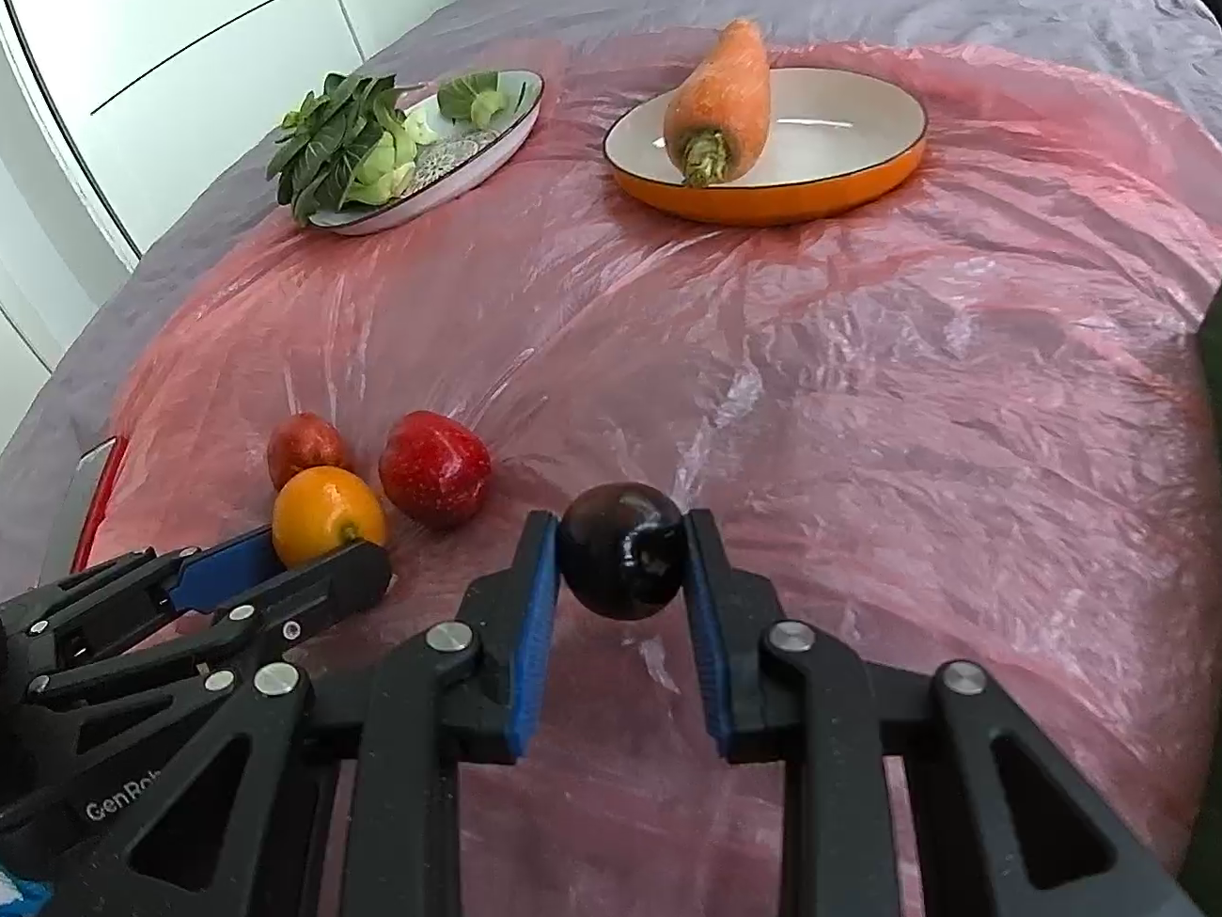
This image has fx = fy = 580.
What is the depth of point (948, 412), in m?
0.14
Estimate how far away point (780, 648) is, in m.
0.07
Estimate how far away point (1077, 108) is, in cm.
20.6
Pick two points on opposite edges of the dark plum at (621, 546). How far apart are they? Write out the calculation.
Real size ≈ 2.9 cm
Opposite edges: (617, 482), (627, 621)
Apparent size = √((627 − 617)² + (621 − 482)²) = 139 px
